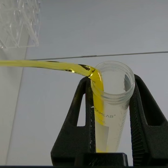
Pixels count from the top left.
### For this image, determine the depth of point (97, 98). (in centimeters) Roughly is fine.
14 cm or so.

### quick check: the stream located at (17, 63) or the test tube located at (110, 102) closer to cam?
Pretty sure it's the test tube.

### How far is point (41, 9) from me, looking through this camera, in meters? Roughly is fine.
0.54 m from the camera.

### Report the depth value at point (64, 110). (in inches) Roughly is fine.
Roughly 14 in from the viewpoint.

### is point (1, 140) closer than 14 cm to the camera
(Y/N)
N

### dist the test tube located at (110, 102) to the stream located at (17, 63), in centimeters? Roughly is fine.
Roughly 30 cm.

